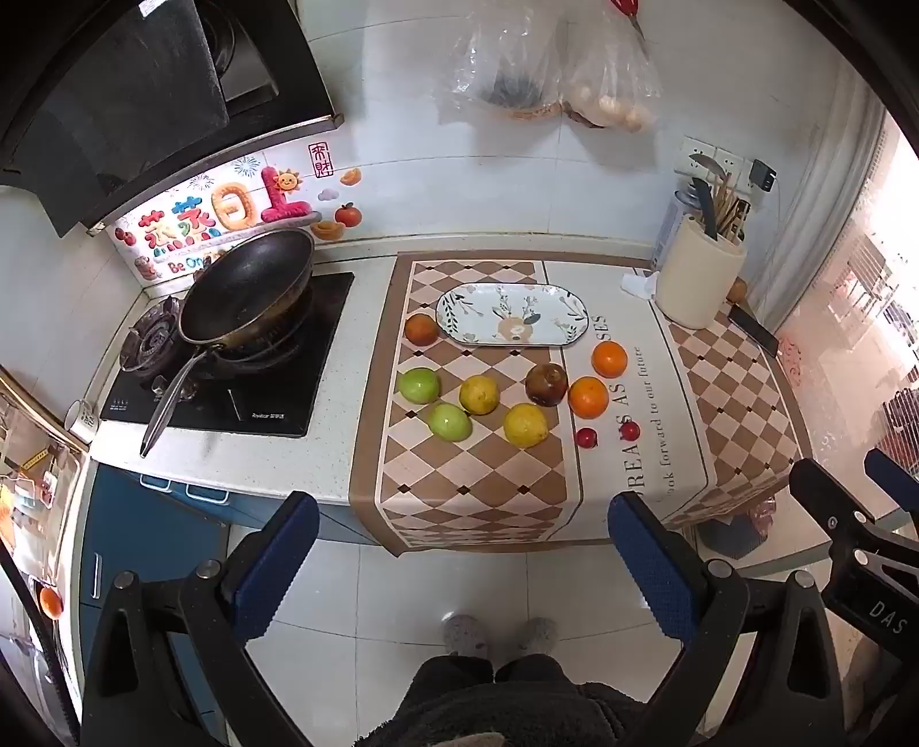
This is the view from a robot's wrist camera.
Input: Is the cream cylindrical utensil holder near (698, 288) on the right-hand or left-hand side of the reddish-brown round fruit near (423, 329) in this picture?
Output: right
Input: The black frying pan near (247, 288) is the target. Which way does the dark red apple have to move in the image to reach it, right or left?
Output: left
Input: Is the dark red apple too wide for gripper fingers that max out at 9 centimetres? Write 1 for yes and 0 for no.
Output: 0
